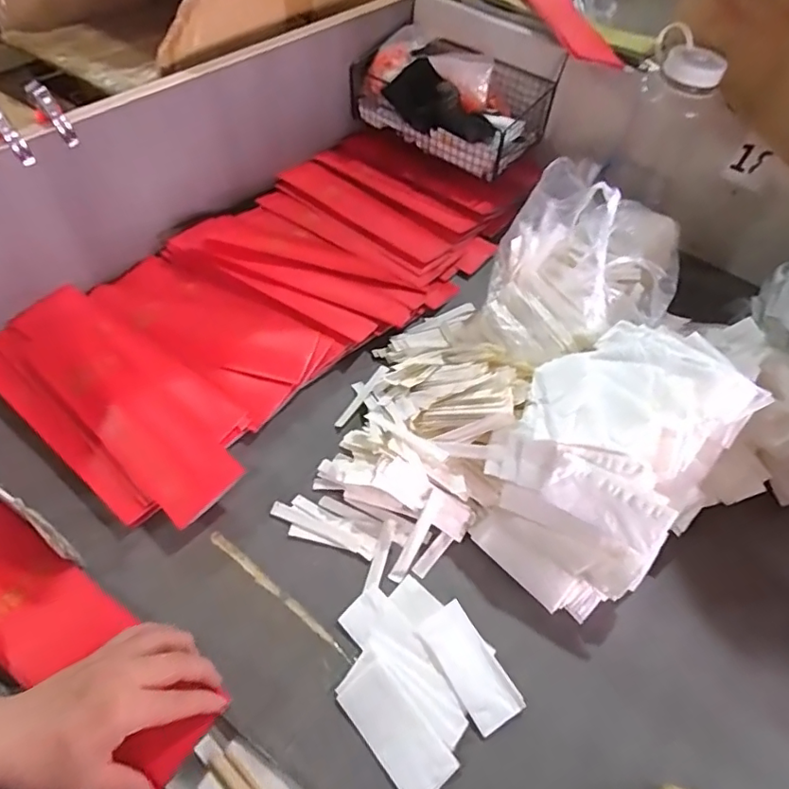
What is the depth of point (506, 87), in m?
0.763
